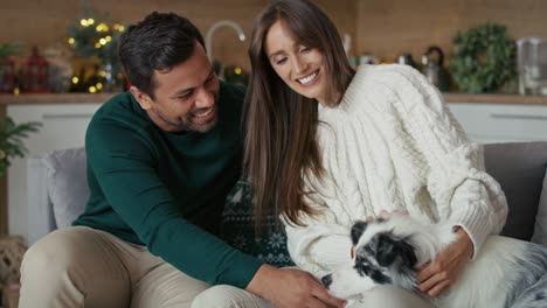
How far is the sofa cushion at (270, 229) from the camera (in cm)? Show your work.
Edge pixels: (233, 188), (293, 265)
Real span ≈ 31.6 cm
Apparent span = √((293 − 233)² + (265 − 188)²) = 98 px
Focal length ≈ 820 px
Distance from the camera = focal length × real span ÷ apparent span = 820 × 31.6 ÷ 98 = 264.4 cm
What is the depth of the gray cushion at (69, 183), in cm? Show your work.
Edge pixels: (59, 149), (69, 226)
Real span ≈ 25.9 cm
Apparent span = √((69 − 59)² + (226 − 149)²) = 78 px
Distance from the camera = focal length × real span ÷ apparent span = 820 × 25.9 ÷ 78 = 272.3 cm
